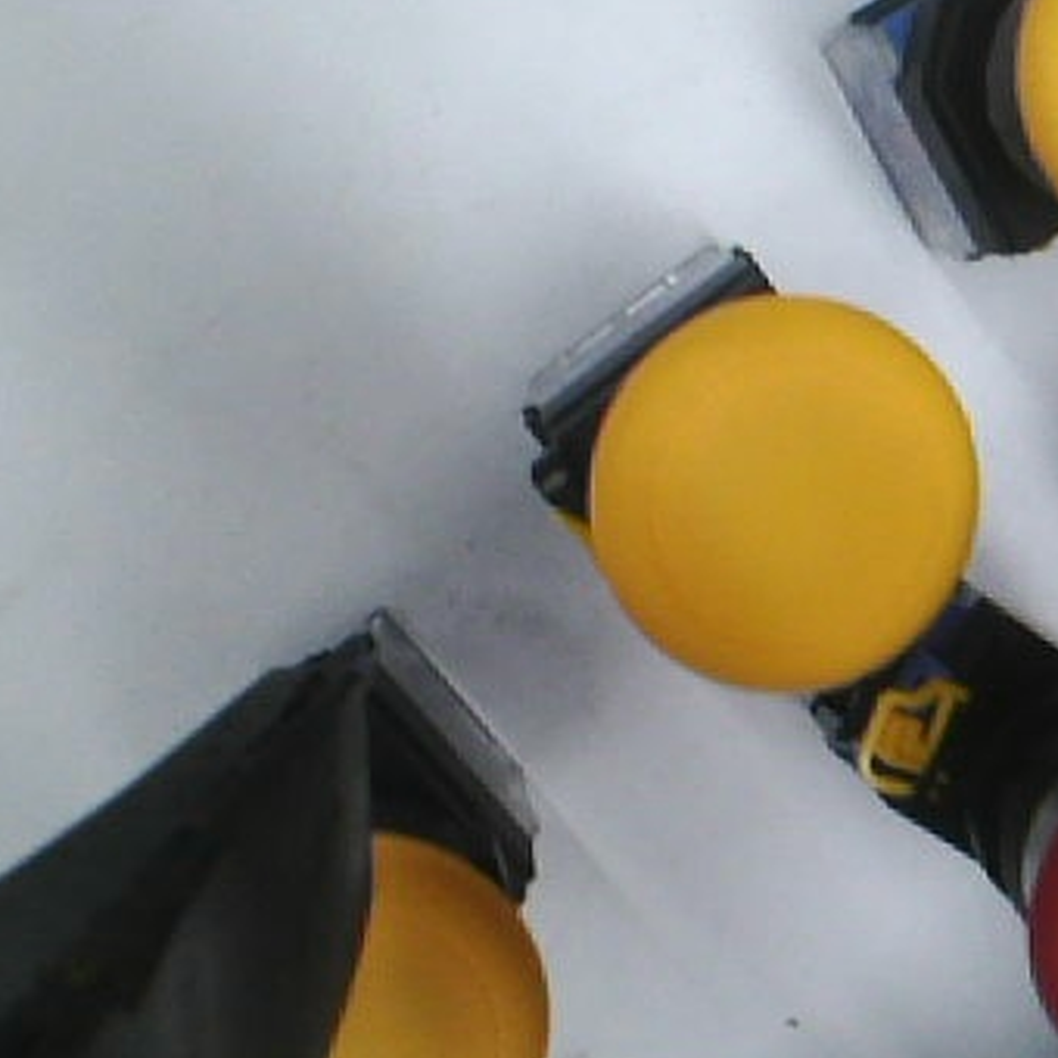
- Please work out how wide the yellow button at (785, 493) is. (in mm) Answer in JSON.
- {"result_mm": 38}
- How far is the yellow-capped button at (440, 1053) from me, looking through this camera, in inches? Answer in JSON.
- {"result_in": 5.7}
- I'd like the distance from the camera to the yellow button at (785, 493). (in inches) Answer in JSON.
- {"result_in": 5.7}
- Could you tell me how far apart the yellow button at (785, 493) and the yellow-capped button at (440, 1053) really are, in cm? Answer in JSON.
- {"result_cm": 6.2}
